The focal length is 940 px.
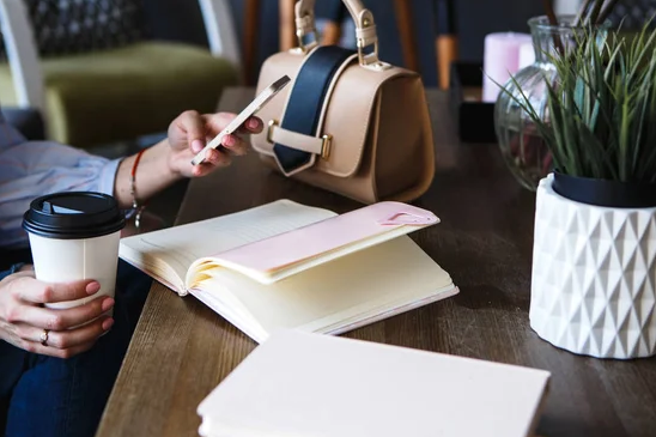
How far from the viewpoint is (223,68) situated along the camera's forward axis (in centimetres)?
312

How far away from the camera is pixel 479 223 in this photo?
3.50 feet

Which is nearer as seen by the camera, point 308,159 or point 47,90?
point 308,159

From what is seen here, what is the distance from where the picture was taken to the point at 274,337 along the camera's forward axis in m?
0.67

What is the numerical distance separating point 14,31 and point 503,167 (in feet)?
5.65

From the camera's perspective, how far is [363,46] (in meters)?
1.09

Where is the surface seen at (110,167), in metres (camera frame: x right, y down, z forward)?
(-0.28, -0.07, 1.22)

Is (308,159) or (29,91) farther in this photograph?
(29,91)

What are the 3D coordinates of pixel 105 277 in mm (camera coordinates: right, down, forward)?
(-194, 51, 820)

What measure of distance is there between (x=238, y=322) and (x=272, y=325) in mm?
36

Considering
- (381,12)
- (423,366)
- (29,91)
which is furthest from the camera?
(381,12)

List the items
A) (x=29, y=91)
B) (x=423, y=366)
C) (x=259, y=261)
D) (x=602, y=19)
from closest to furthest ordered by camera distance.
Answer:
(x=423, y=366) < (x=259, y=261) < (x=602, y=19) < (x=29, y=91)

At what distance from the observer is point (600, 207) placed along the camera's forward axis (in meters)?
0.70

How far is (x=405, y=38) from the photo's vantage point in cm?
355

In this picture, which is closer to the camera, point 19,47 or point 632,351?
point 632,351

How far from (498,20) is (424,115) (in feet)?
9.58

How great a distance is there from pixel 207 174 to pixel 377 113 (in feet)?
0.78

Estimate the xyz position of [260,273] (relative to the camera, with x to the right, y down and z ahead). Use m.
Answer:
(-0.05, 0.04, 0.74)

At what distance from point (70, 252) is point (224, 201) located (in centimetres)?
38

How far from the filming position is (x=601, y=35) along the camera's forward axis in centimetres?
103

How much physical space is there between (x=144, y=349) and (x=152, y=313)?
0.24ft

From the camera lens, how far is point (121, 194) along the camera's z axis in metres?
1.20

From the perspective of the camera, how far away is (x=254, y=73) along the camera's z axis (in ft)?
12.5
